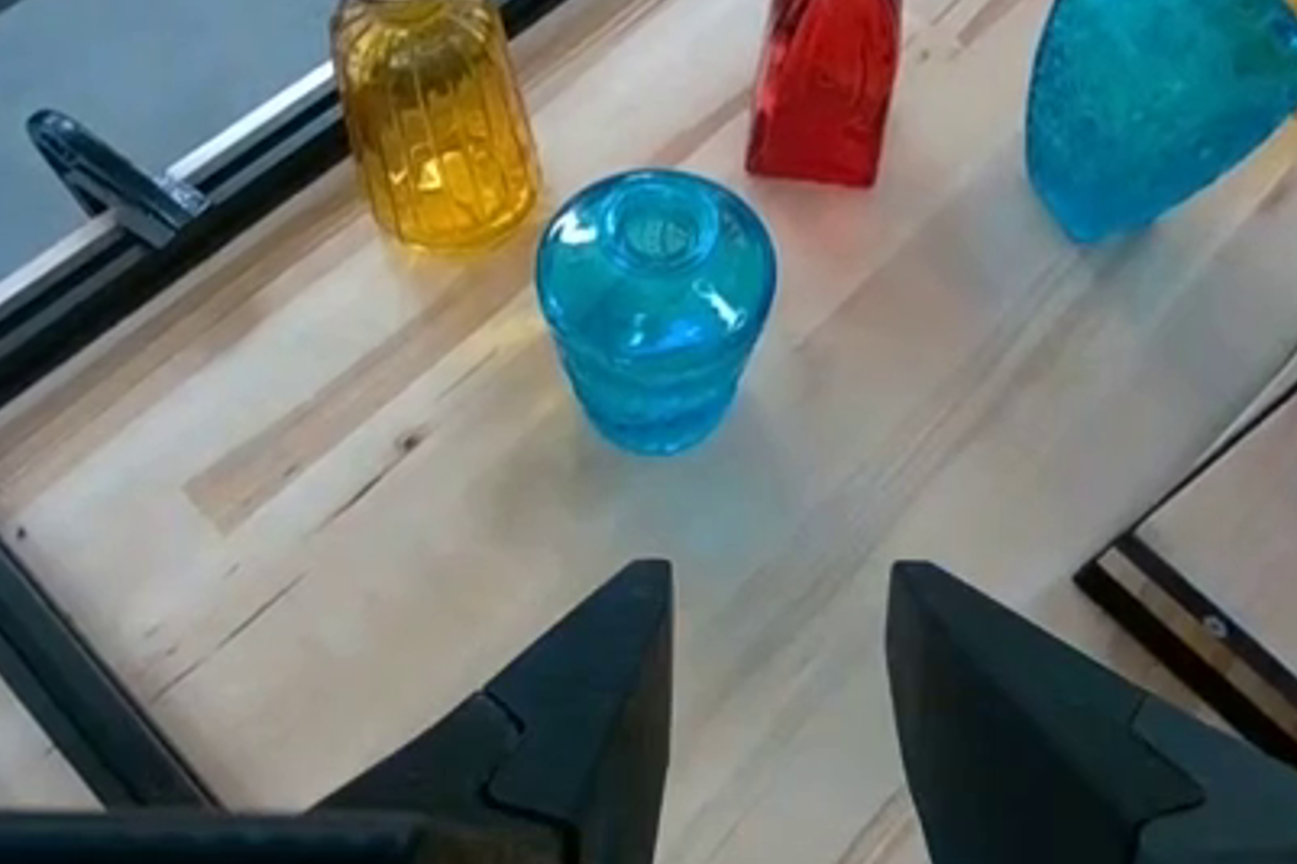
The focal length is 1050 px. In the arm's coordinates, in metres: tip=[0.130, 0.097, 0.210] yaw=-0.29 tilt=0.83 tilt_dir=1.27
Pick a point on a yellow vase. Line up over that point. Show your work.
Yellow vase: at (422, 63)
Spot straight below the gripper: (724, 839)
Offset right in the picture ≈ -0.094 m
Offset up in the picture ≈ 0.214 m
Picture right, in the arm's axes = (cos(yaw), sin(yaw)) = (cos(-0.29), sin(-0.29)) = (0.958, -0.286)
Picture up, in the arm's axes = (-sin(yaw), cos(yaw)) = (0.286, 0.958)
Move = offset right · picture right + offset up · picture up = -0.094 · (0.958, -0.286) + 0.214 · (0.286, 0.958) = (-0.029, 0.232) m
Target = tip + move = (0.130, 0.097) + (-0.029, 0.232) = (0.101, 0.329) m
Distance to move = √((-0.029)² + 0.232²) = 0.234 m
Already lined up (within 0.02 m)? 0.234 ≥ 0.02, so no
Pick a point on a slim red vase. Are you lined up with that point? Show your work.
Slim red vase: at (832, 40)
Spot straight below the gripper: (724, 839)
Offset right in the picture ≈ 0.038 m
Offset up in the picture ≈ 0.248 m
Picture right, in the arm's axes = (cos(yaw), sin(yaw)) = (cos(-0.29), sin(-0.29)) = (0.958, -0.286)
Picture up, in the arm's axes = (-sin(yaw), cos(yaw)) = (0.286, 0.958)
Move = offset right · picture right + offset up · picture up = 0.038 · (0.958, -0.286) + 0.248 · (0.286, 0.958) = (0.107, 0.227) m
Target = tip + move = (0.130, 0.097) + (0.107, 0.227) = (0.237, 0.324) m
Distance to move = √(0.107² + 0.227²) = 0.251 m
Lined up (within 0.02 m)? 0.251 ≥ 0.02, so no
